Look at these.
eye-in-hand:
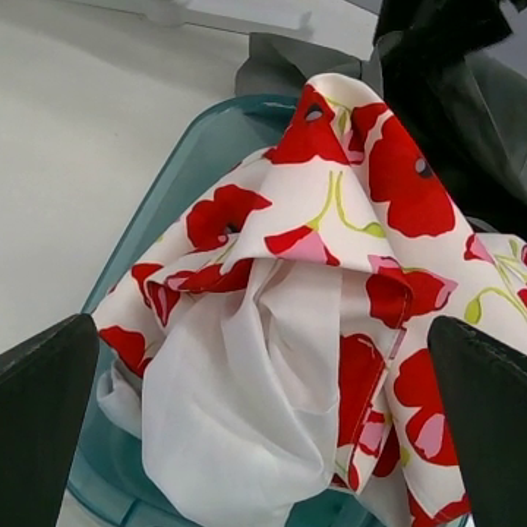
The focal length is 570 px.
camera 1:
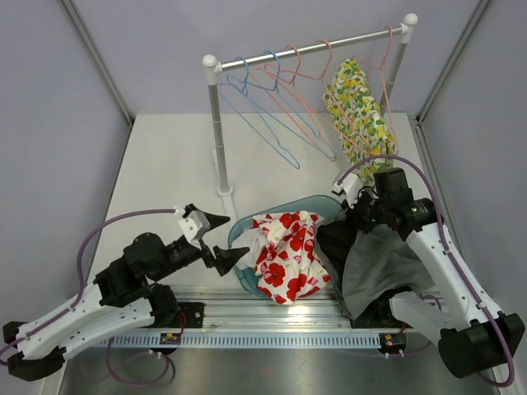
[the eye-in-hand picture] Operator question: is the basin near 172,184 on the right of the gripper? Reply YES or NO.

NO

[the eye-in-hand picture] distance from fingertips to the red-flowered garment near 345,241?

9.3 cm

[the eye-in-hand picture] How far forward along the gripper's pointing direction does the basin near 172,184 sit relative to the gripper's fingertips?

23.8 cm

